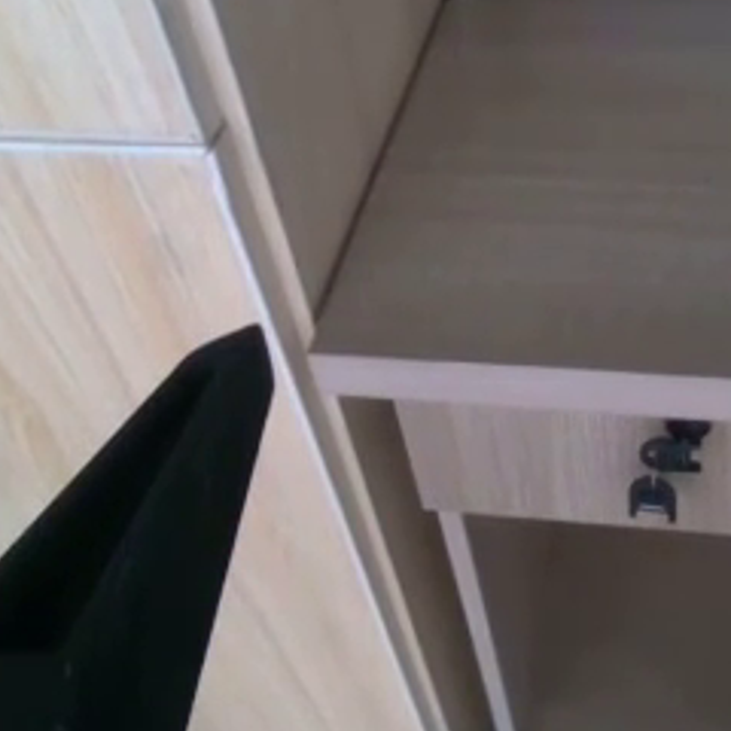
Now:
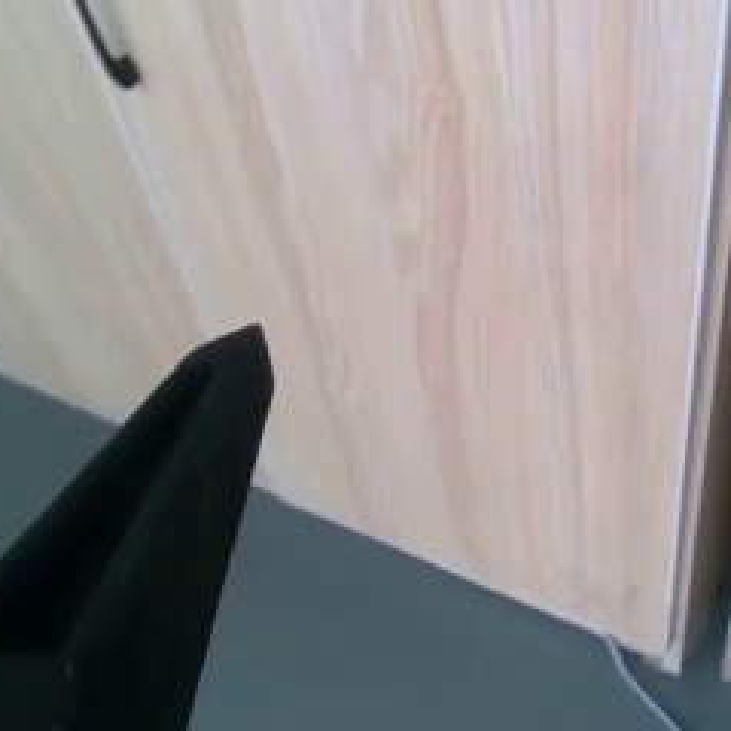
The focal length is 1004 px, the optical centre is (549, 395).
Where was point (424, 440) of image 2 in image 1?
hidden
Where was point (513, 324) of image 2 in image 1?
hidden
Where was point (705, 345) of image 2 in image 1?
[372, 566]
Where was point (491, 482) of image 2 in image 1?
[220, 703]
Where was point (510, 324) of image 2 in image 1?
hidden
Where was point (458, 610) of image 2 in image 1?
out of view
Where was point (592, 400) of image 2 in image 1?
[285, 625]
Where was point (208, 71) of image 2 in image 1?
out of view
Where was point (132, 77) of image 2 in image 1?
out of view
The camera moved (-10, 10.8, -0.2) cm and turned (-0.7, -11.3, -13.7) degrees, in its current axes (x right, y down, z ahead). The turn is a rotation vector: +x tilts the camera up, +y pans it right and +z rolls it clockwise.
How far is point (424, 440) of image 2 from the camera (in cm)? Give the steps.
In image 1: hidden, so can't triangulate
Depth ≈ 81.6 cm
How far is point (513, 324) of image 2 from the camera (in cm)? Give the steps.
In image 1: hidden, so can't triangulate
Depth ≈ 65.6 cm
